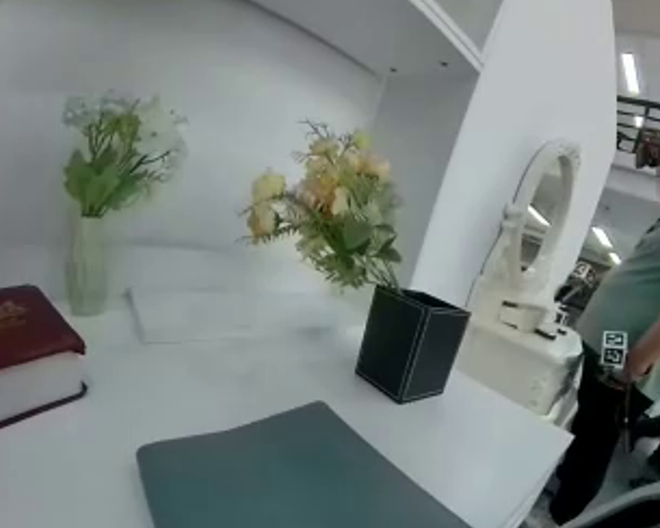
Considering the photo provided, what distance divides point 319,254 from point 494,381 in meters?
0.86

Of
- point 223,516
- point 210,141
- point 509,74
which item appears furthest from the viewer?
point 509,74

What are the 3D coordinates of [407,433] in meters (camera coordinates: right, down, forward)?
(0.070, 0.167, 0.291)

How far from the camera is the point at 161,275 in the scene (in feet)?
1.92

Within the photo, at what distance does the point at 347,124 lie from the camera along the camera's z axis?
72.5 centimetres

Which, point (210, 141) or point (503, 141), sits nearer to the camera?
point (210, 141)

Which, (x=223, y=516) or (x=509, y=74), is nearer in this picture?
(x=223, y=516)

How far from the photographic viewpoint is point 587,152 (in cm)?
149.3

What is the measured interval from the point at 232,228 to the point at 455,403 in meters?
0.50

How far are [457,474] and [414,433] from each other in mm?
68

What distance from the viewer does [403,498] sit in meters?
0.20

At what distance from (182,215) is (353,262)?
0.37 m

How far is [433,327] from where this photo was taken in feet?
1.13

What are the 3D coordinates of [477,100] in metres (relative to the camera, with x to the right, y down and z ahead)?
(0.238, -0.312, 0.562)

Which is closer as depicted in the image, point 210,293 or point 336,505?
point 336,505

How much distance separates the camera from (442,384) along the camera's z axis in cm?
38.6

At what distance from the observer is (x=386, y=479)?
21.7 cm

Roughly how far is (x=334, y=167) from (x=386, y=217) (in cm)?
8.8

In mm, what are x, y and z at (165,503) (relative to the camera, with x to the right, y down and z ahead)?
(-111, 130, 168)

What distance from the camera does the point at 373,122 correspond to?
744 millimetres

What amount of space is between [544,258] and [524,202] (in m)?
0.50

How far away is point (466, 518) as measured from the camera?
0.18 m

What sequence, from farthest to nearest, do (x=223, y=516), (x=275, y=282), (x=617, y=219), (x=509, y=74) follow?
(x=617, y=219)
(x=509, y=74)
(x=275, y=282)
(x=223, y=516)
